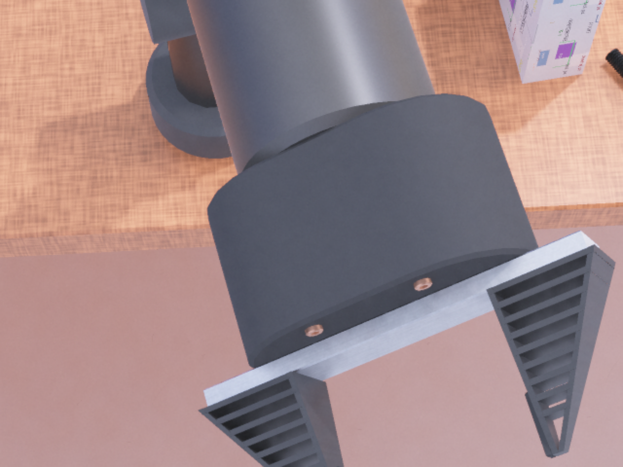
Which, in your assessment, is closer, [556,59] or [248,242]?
[248,242]

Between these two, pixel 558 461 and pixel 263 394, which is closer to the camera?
pixel 263 394

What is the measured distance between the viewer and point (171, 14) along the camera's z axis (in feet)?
2.394

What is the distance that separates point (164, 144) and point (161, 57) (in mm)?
52

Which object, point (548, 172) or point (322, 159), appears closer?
point (322, 159)

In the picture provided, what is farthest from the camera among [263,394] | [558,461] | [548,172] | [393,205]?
[558,461]

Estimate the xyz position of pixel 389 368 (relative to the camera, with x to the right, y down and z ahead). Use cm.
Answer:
(7.7, 13.2, 144.8)

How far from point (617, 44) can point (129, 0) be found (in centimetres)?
29.9

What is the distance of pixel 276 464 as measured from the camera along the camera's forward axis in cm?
42.2

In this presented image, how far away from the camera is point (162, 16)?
729 millimetres

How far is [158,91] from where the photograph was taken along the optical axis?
840 mm

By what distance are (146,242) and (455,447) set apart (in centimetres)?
63.5

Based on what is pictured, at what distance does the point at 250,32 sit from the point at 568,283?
0.385 feet

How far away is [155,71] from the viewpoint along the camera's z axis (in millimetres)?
846

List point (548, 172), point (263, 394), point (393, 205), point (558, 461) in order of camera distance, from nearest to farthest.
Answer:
point (393, 205)
point (263, 394)
point (548, 172)
point (558, 461)

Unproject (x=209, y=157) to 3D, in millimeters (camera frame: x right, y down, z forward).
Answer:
(-59, -44, 856)

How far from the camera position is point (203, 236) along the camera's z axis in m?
0.856

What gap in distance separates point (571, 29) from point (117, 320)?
75.0 centimetres

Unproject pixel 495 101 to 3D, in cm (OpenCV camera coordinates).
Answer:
(11.0, -7.8, 87.7)

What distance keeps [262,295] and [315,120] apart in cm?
5.1

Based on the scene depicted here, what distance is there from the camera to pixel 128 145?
866 millimetres

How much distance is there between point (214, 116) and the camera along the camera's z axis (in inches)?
32.82

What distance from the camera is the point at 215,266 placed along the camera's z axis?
149.3 cm
